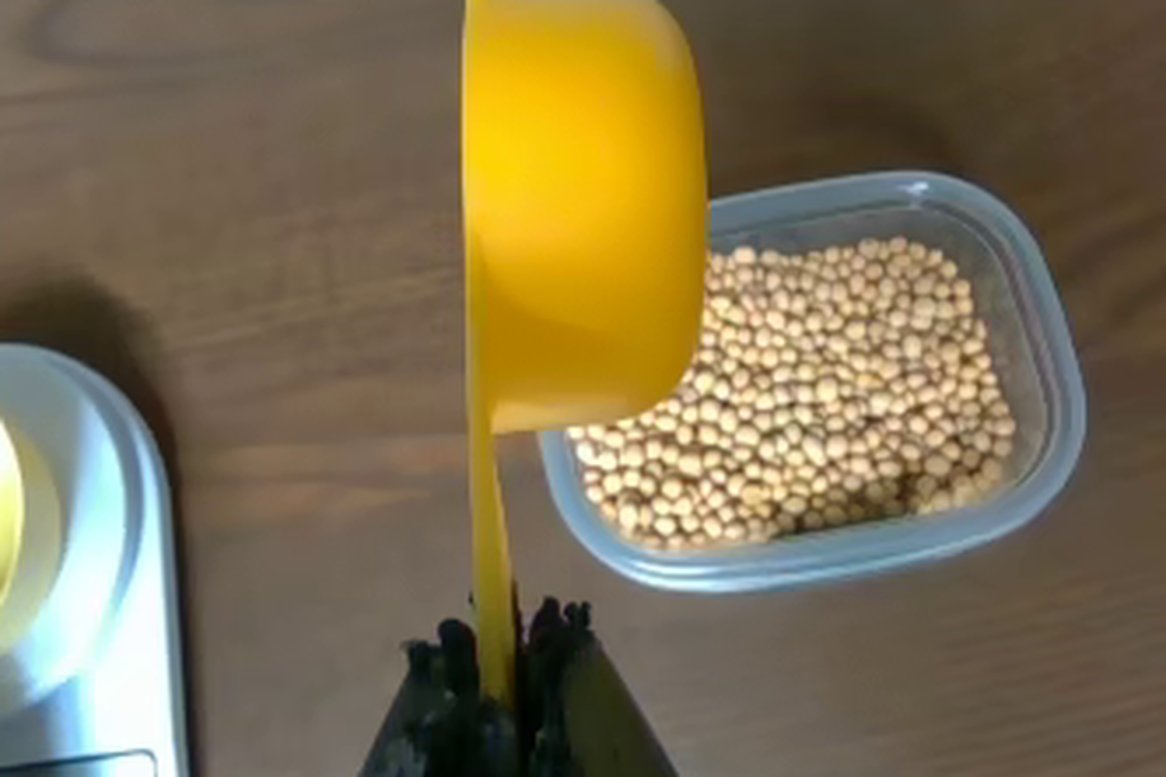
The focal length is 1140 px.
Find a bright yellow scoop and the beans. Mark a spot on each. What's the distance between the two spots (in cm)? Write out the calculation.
Bright yellow scoop: at (590, 197), depth ≈ 10.6 cm
Beans: at (838, 386), depth ≈ 37.3 cm
Gap in the image plane ≈ 11.3 cm
Depth gap = 37.3 - 10.6 = 26.7 cm
Distance = sqrt(gap in the image plane^2 + depth gap^2) = sqrt(11.3^2 + 26.7^2) = 29.0 cm
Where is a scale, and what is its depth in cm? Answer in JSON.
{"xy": [120, 617], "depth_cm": 41.4}
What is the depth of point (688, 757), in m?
0.39
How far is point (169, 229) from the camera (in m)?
0.48
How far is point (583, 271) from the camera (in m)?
0.11
